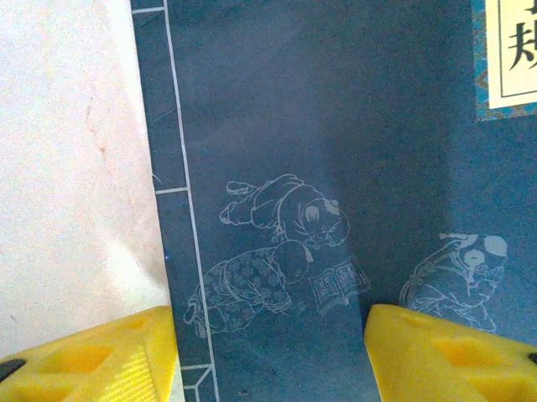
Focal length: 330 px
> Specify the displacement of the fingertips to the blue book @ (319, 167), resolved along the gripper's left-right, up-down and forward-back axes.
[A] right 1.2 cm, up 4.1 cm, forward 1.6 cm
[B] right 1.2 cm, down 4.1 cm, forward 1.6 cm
A
